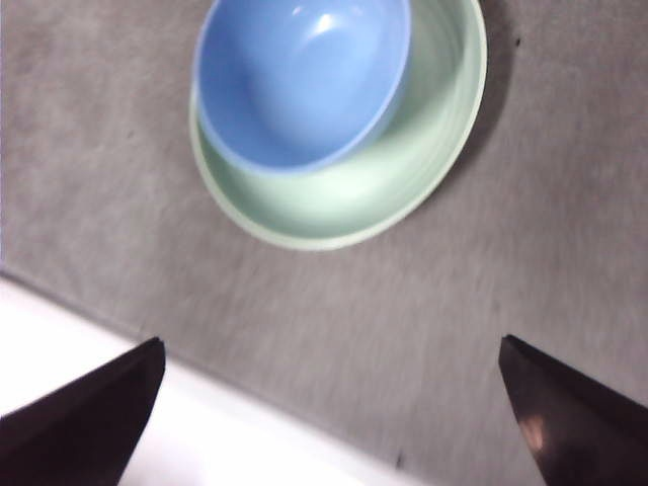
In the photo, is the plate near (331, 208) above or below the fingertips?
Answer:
above
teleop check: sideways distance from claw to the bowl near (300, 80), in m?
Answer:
left 0.02 m
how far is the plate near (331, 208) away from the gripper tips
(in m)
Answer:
around 0.18 m
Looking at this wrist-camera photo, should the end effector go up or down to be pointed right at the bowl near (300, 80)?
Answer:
up
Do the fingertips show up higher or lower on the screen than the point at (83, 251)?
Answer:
lower
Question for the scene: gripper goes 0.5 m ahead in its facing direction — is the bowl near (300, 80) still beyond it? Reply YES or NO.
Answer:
NO
